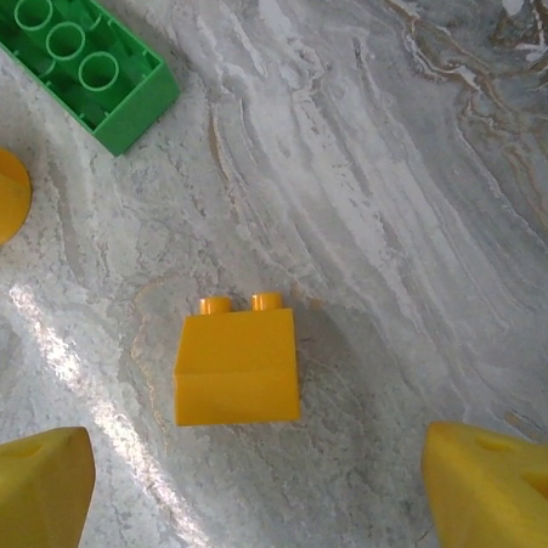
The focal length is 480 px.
the orange lego seen at 236,366 breadth	3.1 centimeters
camera-nearest of the orange lego seen at 236,366 and the small green brick seen at 99,71	the orange lego
